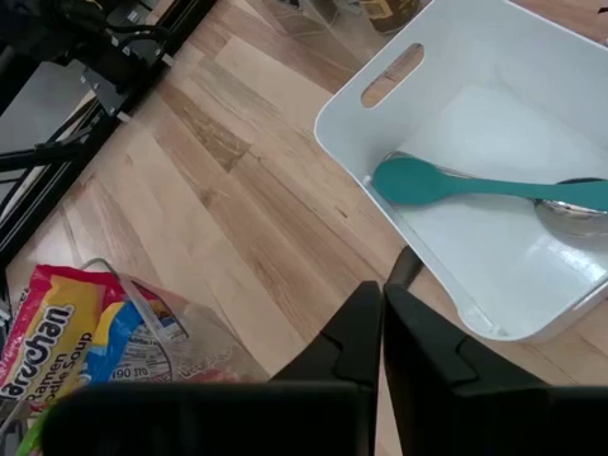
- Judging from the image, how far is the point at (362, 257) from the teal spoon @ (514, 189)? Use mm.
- I'd say 121 mm.
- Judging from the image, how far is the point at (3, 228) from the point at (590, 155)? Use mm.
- I'd say 804 mm.
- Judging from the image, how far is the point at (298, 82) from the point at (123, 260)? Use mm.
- I'd say 290 mm.
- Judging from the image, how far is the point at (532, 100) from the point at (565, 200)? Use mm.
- I'd say 95 mm.
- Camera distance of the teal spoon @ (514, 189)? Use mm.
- The depth is 246 mm.
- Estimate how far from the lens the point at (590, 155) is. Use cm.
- I'd say 24.2 cm.
